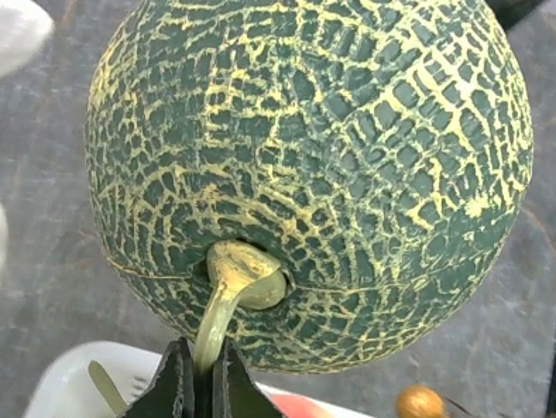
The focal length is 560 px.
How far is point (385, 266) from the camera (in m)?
0.119
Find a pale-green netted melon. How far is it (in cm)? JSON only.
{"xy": [309, 102], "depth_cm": 10.6}
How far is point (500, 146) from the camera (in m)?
0.117
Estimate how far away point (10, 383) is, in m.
0.416
